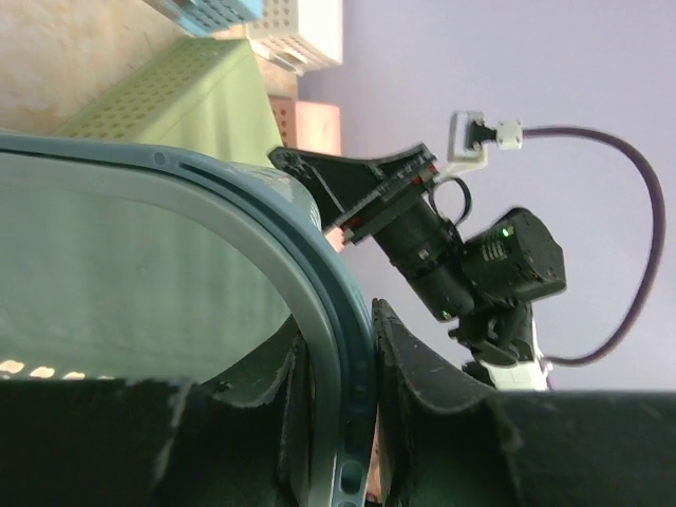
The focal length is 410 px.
What's the camera's distance to the spot at (x=622, y=136)? No need to be exact. The spot at (x=622, y=136) sits about 671 millimeters away.
Range to the spot at (x=503, y=79)? No need to be exact. Somewhere near 708 millimeters.
What's the distance to the spot at (x=565, y=332) from the camera position? No need to be exact. It's 764 millimeters away.
Distance of the spot at (x=416, y=156) relative to the spot at (x=346, y=247)? No need to be exact. The distance is about 581 millimeters.
So how far is the spot at (x=279, y=108) from the spot at (x=622, y=136)? No need to be exact. I get 557 millimeters.
What margin of depth does the spot at (x=346, y=247) have over the spot at (x=279, y=108)? No need to be exact. It's 301 millimeters farther away.
